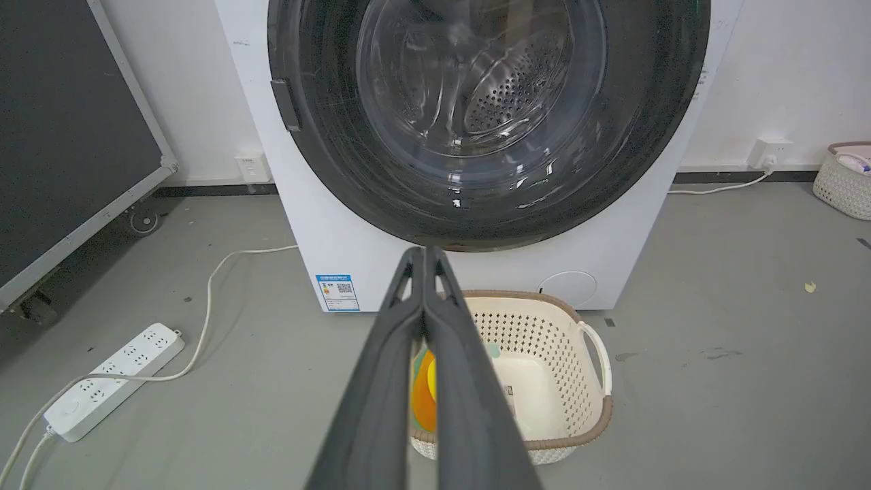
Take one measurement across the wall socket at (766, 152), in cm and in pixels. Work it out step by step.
Real size ≈ 11.9 cm
Edges: (750, 152), (789, 154)
Size in pixels = √((789 − 750)² + (154 − 152)²) = 39 px
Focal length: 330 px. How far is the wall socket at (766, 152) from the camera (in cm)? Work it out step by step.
Distance from the camera = focal length × real size / size in pixels = 330 × 11.9 / 39 = 100.7 cm
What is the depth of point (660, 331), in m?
0.662
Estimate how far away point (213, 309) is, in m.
0.777
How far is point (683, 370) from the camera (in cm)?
59.2
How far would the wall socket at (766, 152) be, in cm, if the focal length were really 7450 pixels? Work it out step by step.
Distance from the camera = focal length × real size / size in pixels = 7450 × 11.9 / 39 = 2273.2 cm
